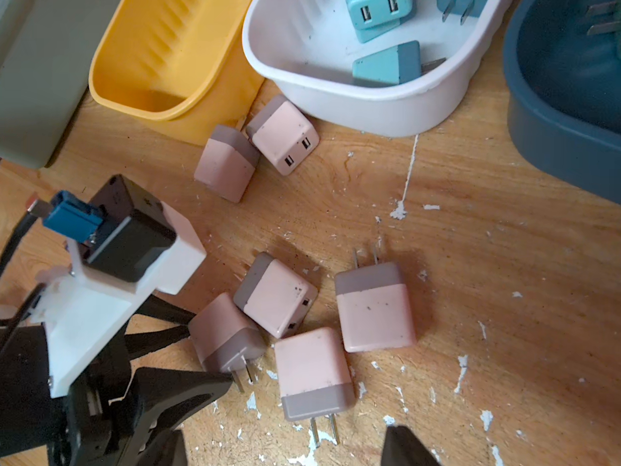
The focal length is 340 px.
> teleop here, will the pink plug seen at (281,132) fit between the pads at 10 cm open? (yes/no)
yes
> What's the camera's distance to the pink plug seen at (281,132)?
about 26.0 cm
